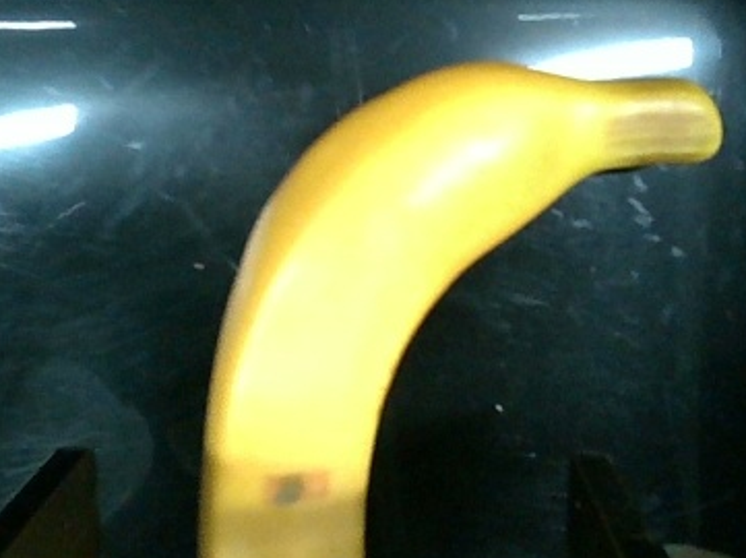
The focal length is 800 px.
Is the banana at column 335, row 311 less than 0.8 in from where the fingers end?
No.
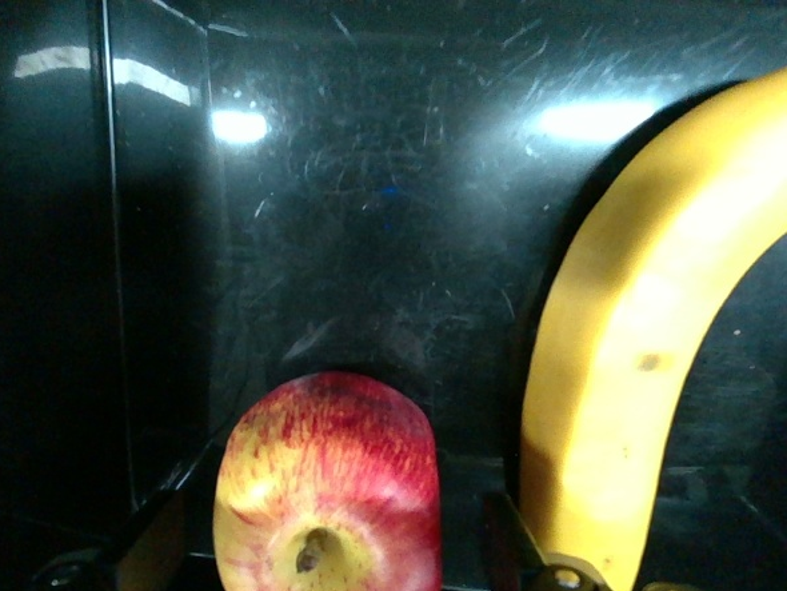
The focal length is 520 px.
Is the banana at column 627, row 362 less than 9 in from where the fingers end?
Yes.
